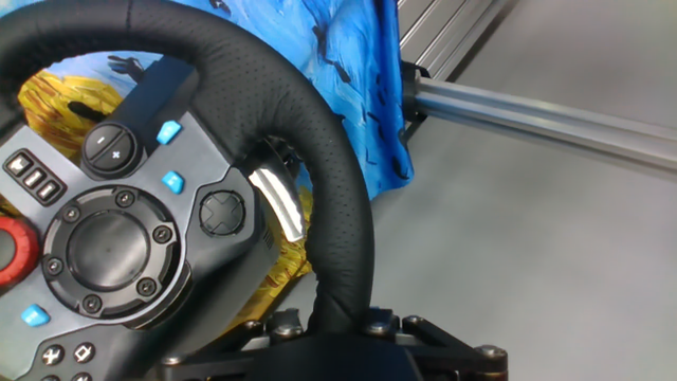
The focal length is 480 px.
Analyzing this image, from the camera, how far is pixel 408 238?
0.736 meters

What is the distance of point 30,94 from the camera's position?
335 millimetres

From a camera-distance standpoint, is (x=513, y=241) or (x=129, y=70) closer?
(x=129, y=70)

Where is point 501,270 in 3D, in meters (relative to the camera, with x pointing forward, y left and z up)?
(0.649, -0.218, -0.114)

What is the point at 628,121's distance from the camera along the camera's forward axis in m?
0.376

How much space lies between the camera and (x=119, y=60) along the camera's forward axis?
0.372m

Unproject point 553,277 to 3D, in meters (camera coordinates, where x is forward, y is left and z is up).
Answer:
(0.612, -0.272, -0.117)

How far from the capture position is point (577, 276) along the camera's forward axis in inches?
23.61

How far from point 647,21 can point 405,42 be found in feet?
1.682

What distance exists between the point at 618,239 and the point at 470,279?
7.47 inches

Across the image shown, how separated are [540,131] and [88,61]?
376 millimetres

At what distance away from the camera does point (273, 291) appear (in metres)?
0.568

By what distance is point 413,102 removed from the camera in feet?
1.778

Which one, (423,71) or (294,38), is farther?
(423,71)

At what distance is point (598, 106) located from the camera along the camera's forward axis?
0.764 meters

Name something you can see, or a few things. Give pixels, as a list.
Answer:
- steering wheel (159, 201)

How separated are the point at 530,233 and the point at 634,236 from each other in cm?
12.1

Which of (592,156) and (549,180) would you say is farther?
(549,180)
